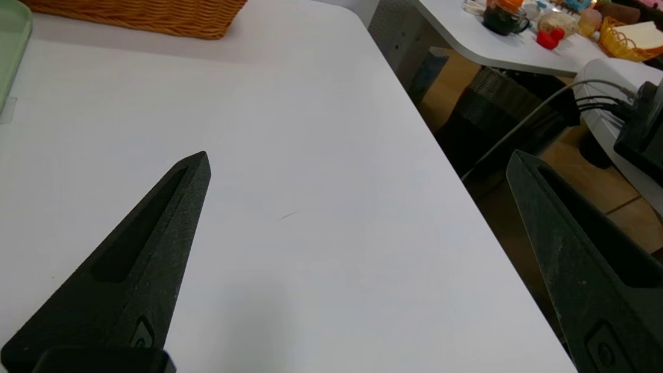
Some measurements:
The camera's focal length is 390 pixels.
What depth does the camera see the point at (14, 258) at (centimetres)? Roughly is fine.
The point at (14, 258) sits about 22 centimetres away.

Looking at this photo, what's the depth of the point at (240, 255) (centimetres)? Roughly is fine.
Roughly 27 centimetres from the viewpoint.

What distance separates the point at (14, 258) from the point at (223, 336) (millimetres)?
128 millimetres or so.

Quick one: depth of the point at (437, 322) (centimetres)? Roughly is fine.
Depth: 29 centimetres.

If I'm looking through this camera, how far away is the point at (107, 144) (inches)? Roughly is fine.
Somewhere near 12 inches.

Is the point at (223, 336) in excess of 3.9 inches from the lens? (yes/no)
Yes.

